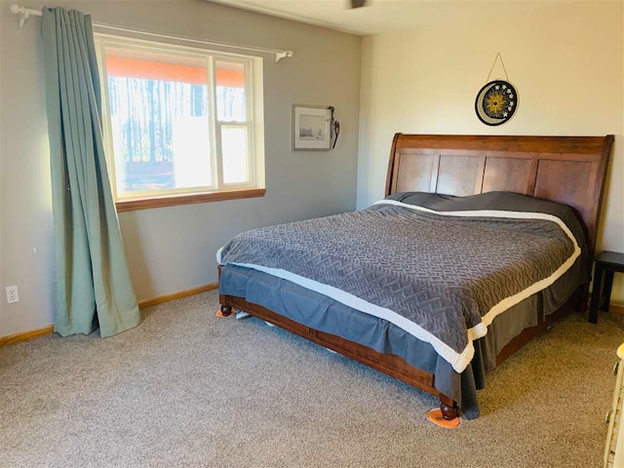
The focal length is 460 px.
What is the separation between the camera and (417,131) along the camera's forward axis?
4426 millimetres

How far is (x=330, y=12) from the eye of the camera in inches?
147

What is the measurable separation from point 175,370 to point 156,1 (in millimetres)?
2505

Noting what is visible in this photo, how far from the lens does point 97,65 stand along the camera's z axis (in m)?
2.90

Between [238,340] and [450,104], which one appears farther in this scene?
[450,104]

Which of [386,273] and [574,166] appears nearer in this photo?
[386,273]

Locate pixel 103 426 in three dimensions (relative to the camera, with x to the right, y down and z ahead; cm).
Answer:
(-96, 89, 212)

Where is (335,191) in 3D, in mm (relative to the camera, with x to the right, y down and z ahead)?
(250, -443, 4789)

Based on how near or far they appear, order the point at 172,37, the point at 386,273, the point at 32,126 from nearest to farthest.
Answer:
the point at 386,273 → the point at 32,126 → the point at 172,37

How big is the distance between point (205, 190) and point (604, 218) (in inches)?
124

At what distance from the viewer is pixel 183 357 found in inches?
109

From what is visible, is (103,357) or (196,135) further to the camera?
(196,135)

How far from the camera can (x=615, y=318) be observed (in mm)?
3365

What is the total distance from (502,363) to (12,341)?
119 inches

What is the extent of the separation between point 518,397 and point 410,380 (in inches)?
22.9

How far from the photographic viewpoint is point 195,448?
6.49ft

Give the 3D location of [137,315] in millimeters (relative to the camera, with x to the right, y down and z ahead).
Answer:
(-1222, 572, 3217)

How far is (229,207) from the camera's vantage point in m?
3.95

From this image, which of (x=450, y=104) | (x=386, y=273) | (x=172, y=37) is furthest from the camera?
(x=450, y=104)

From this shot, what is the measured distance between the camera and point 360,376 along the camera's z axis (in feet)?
8.39

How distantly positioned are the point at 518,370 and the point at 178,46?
125 inches

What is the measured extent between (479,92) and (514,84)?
0.30m

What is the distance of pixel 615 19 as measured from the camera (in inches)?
127
